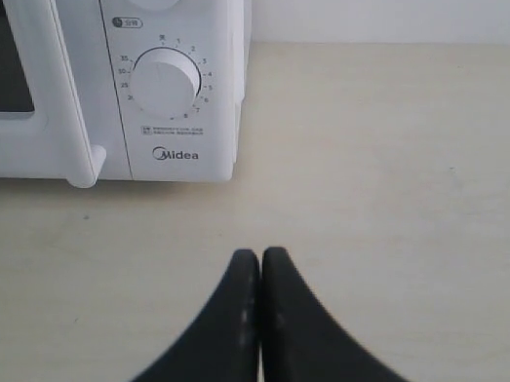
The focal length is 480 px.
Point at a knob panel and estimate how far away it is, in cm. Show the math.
Position in the image: (170, 77)
Endpoints: (153, 116), (175, 50)
Span in the image = √((175 − 153)² + (116 − 50)²) = 70 px
Real span ≈ 4.9 cm
Depth = focal length × real span ÷ span in the image = 480 × 4.9 ÷ 70 = 33.6 cm
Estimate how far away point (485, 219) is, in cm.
37.1
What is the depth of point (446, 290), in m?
0.315
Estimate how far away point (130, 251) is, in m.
0.341
